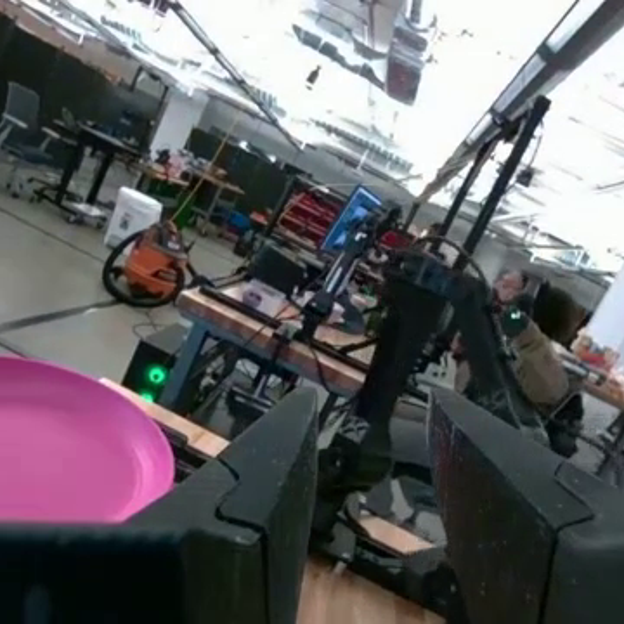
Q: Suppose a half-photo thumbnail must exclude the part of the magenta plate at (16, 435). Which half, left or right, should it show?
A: right
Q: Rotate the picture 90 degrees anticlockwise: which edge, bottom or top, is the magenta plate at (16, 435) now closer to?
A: bottom
